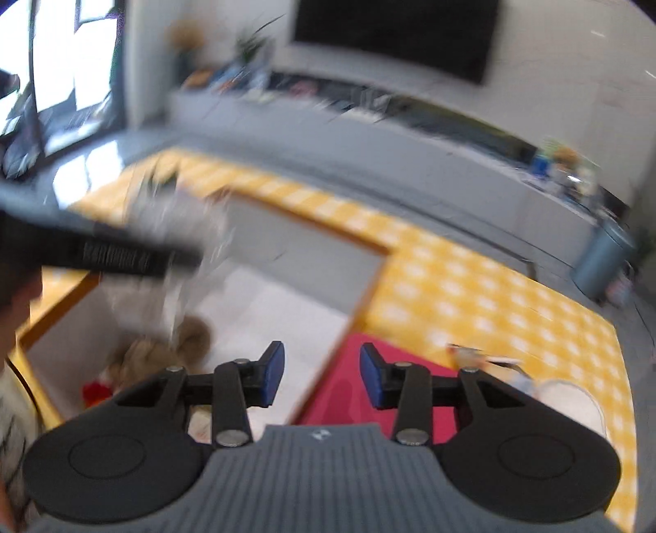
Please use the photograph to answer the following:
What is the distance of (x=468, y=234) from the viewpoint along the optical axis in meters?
1.403

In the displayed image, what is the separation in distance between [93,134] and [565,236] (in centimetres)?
346.9

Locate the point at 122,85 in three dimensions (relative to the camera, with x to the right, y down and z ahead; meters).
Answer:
(-1.707, -1.623, 1.796)

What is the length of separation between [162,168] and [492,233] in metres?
1.538

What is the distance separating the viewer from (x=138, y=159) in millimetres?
1599

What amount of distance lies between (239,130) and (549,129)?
2009 mm

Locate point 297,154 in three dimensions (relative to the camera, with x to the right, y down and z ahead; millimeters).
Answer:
(-165, -758, 1799)

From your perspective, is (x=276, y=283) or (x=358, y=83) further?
(x=358, y=83)

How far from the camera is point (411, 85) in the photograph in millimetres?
1504

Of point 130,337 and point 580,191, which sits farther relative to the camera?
point 580,191

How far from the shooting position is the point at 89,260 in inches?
4.40

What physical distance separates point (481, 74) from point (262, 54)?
4.759 ft

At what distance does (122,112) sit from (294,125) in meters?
1.645

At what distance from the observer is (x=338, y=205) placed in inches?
22.55

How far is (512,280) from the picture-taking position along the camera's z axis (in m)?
0.489

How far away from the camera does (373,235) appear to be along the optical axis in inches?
20.31

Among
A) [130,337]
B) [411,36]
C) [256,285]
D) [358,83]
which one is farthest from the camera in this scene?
[358,83]

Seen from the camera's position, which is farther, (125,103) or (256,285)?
(125,103)

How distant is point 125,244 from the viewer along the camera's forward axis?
0.124m

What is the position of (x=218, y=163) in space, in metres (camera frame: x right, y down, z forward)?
(-0.249, -0.269, 0.665)

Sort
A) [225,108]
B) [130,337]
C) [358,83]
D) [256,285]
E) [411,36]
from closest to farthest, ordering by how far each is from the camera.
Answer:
1. [130,337]
2. [256,285]
3. [411,36]
4. [358,83]
5. [225,108]

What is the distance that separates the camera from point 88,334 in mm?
228

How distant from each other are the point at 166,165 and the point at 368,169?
50.55 inches
